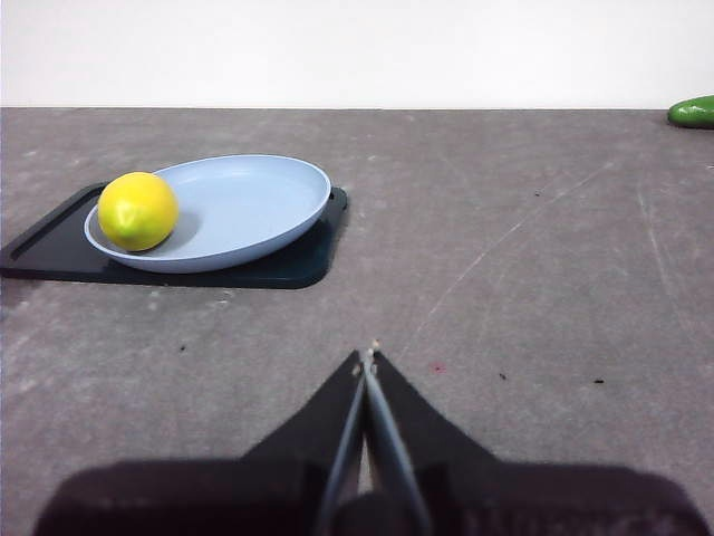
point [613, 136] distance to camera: 624 mm.
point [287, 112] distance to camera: 742 mm.
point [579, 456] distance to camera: 247 mm.
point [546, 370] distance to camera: 296 mm.
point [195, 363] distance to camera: 307 mm.
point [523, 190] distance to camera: 500 mm.
